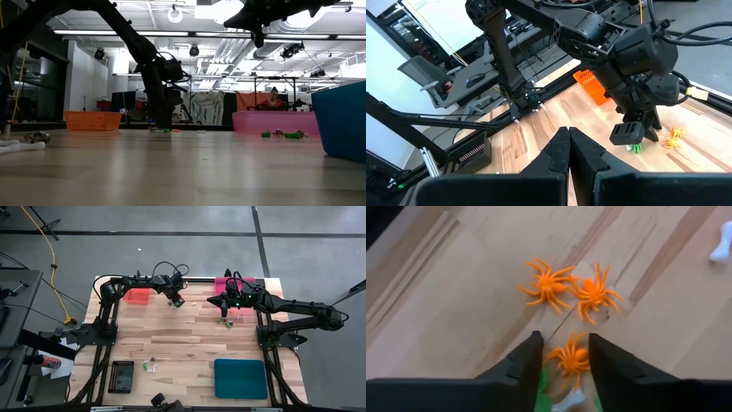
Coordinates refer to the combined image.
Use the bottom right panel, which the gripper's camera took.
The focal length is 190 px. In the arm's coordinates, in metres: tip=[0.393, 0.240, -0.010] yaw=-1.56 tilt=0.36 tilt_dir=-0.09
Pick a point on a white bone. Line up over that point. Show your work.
White bone: pixel (721, 244)
Spot straight below the gripper: (567, 343)
Gap right in the image: about 0.087 m
Gap up in the image: about 0.056 m
Image right, in the arm's axes = (cos(yaw), sin(yaw)) = (cos(-1.56), sin(-1.56)) = (0.011, -1.000)
Image up, in the arm's axes = (-sin(yaw), cos(yaw)) = (1.000, 0.011)
Move = gap right * image right + gap up * image up = 0.087 * (0.011, -1.000) + 0.056 * (1.000, 0.011) = (0.057, -0.086) m
New position = tip + move = (0.393, 0.240) + (0.057, -0.086) = (0.450, 0.154) m
Length of the move = sqrt(0.057^2 + (-0.086)^2) = 0.103 m
Lined up before moving (within 0.02 m)? 0.103 >= 0.02, so no
